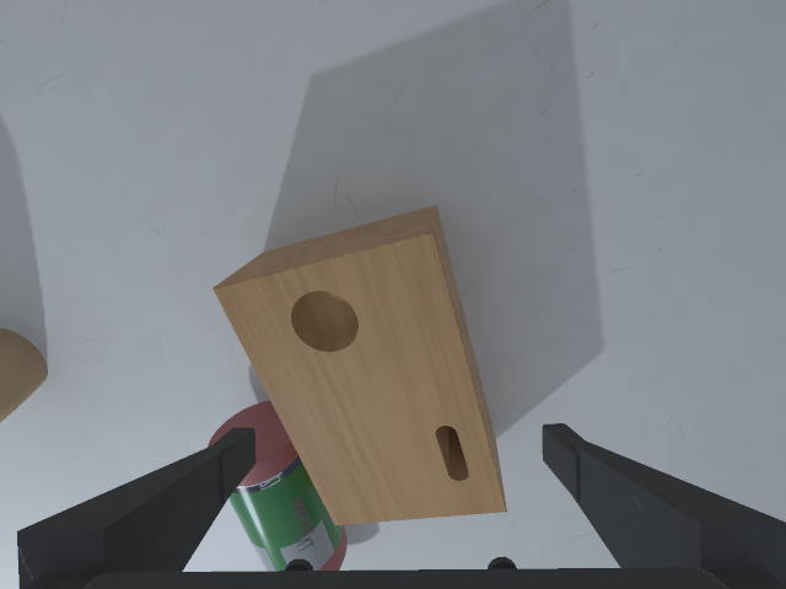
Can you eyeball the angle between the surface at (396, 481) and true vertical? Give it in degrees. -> Approximately 90 degrees.
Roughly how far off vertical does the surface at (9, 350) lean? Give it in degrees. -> Approximately 11 degrees.
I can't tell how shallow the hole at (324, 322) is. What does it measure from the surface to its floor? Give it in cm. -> Approximately 1.4 cm.
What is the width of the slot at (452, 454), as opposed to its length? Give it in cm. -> Approximately 1.2 cm.
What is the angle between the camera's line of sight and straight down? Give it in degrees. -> Approximately 26 degrees.
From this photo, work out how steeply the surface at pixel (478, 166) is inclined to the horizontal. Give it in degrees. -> Approximately 0 degrees.
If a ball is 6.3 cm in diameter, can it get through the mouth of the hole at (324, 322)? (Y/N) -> N.
